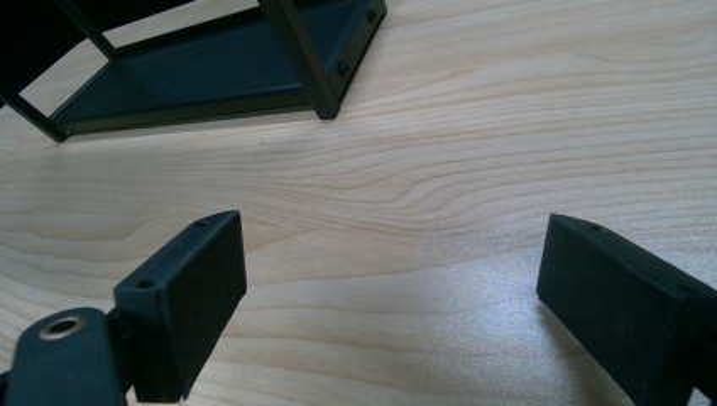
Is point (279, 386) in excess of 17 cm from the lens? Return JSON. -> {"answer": false}
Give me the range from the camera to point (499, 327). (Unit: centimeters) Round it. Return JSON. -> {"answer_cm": 8}
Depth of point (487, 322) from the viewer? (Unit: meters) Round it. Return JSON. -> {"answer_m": 0.08}
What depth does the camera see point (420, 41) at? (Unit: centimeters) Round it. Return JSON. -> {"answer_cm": 15}
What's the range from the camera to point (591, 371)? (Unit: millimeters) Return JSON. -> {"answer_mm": 66}
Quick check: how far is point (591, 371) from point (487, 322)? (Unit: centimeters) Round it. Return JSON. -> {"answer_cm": 2}
